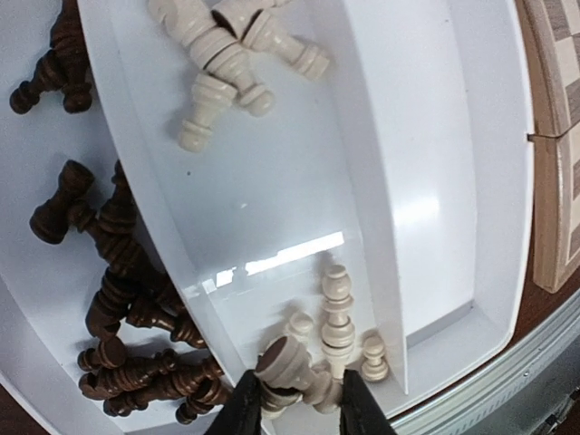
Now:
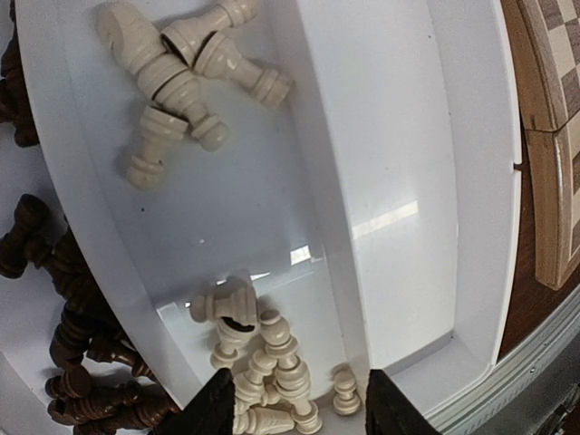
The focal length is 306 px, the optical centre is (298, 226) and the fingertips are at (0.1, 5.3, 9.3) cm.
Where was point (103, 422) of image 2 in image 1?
[137, 394]
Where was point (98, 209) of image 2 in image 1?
[147, 171]
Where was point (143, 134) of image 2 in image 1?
[195, 99]
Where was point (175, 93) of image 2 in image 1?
[226, 63]
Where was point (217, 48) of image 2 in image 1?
[265, 24]
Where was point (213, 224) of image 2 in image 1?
[255, 188]
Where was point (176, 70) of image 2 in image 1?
[227, 42]
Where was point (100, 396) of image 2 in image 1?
[135, 366]
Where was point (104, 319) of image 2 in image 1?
[145, 284]
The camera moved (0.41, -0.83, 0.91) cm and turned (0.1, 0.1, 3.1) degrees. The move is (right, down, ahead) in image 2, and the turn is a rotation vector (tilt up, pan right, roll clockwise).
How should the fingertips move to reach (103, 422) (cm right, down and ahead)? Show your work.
In image 1: (137, 394)
Lens distortion: too large to triangulate
Depth by eye ≈ 11.2 cm
Right of the camera ≈ -9.9 cm
Down from the camera ≈ 10.0 cm
From the fingertips = (right, down, depth) − fingertips = (-9.9, 10.0, 11.2) − (0.1, 5.3, 9.3) = (-10.0, 4.7, 1.9) cm
Would closing now pinch that exact spot? no
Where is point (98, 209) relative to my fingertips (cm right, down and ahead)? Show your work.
In image 1: (147, 171)
Lens distortion: too large to triangulate
Depth by eye ≈ 9.0 cm
Right of the camera ≈ -6.9 cm
Down from the camera ≈ -0.6 cm
From the fingertips = (right, down, depth) − fingertips = (-6.9, -0.6, 9.0) − (0.1, 5.3, 9.3) = (-7.0, -5.9, -0.3) cm
Would closing now pinch that exact spot? no
